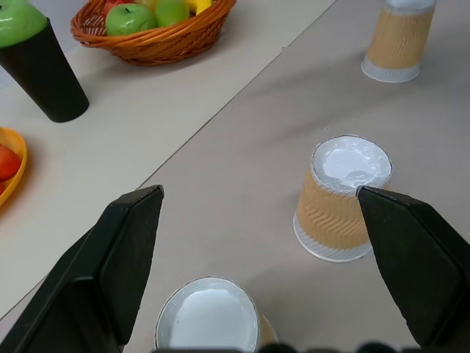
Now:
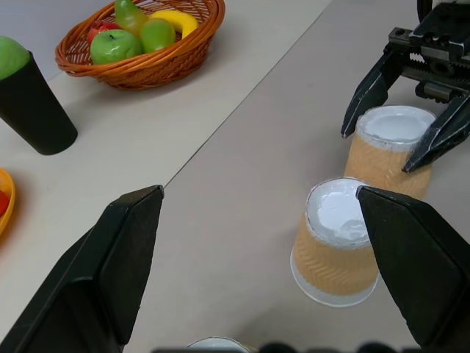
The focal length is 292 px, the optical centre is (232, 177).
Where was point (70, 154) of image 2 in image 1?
[81, 123]
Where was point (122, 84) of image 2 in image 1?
[135, 58]
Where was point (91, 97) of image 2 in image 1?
[105, 70]
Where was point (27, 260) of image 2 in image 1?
[37, 217]
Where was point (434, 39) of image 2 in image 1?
moved
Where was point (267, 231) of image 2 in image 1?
[271, 198]
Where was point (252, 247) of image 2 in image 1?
[256, 212]
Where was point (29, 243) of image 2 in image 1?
[39, 202]
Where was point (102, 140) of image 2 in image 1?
[113, 110]
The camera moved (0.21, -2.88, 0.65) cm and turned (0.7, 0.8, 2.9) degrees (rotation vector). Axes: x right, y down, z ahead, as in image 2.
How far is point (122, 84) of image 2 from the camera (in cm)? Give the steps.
Same point in image 1: (135, 58)
Lens distortion: small
With the camera's turn undone = (135, 58) rotated by (-0.7, -0.8, -2.9) degrees = (125, 67)
Disparity in y = 67 − 84 = -17 px
Pixels from centre = 67 − 177 = -110 px
Depth = (focal length × move down − pixels from centre × move ahead) ÷ disparity = (292 × (-2.88) − (-110) × 0.65) ÷ (-17) = (-840.96 − (-71.5)) ÷ (-17) = -769.46 ÷ (-17) = 45.3 cm
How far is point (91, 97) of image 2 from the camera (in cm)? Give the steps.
Same point in image 1: (105, 70)
Lens distortion: small
With the camera's turn undone = (105, 70) rotated by (-0.7, -0.8, -2.9) degrees = (95, 80)
Disparity in y = 80 − 97 = -17 px
Pixels from centre = 80 − 177 = -97 px
Depth = (focal length × move down − pixels from centre × move ahead) ÷ disparity = (292 × (-2.88) − (-97) × 0.65) ÷ (-17) = (-840.96 − (-63.05)) ÷ (-17) = -777.91 ÷ (-17) = 45.8 cm
